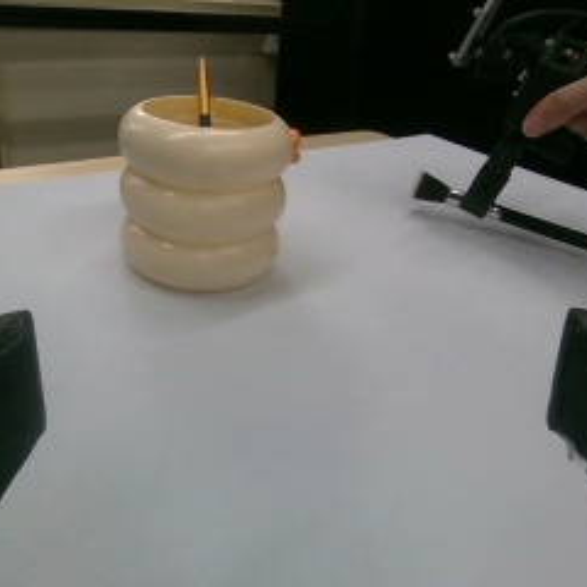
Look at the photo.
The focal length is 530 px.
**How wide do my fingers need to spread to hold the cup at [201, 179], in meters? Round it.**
The cup at [201, 179]: about 0.10 m.

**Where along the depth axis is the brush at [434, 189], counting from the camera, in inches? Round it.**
Approximately 18 in.

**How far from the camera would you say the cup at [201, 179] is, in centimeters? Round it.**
28 cm, roughly.

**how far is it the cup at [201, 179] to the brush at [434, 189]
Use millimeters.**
About 264 mm.

